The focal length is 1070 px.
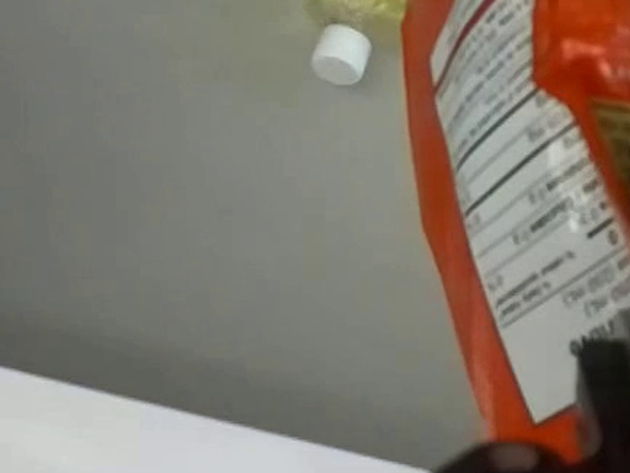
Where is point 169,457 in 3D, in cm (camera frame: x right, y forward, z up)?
(-4.7, 36.0, -7.3)

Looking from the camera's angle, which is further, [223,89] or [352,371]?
[223,89]

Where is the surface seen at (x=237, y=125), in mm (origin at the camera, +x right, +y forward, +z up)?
(-45, 666, 67)

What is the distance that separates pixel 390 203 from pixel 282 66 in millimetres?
119

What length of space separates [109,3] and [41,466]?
421 millimetres

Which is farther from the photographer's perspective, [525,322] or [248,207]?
[248,207]

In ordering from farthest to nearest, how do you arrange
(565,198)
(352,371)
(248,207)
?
(248,207) → (352,371) → (565,198)

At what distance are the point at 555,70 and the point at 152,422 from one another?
246 mm

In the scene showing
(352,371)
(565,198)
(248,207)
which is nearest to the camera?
(565,198)

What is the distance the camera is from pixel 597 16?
0.151 meters

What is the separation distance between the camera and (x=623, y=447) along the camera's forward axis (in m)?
0.122

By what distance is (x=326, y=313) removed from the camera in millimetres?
606

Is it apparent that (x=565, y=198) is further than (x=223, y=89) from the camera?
No

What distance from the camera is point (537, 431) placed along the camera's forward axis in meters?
0.162

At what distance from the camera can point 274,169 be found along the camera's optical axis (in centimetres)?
65.0

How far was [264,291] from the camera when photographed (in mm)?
617

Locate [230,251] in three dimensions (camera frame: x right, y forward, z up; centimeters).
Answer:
(-4.7, 63.1, -0.9)

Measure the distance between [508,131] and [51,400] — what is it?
255mm

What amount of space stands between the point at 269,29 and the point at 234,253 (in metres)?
0.156

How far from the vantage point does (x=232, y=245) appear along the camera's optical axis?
0.632 meters

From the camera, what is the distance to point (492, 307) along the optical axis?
168 mm

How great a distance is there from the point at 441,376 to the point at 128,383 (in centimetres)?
17.2

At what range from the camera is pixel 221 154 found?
65.9 cm
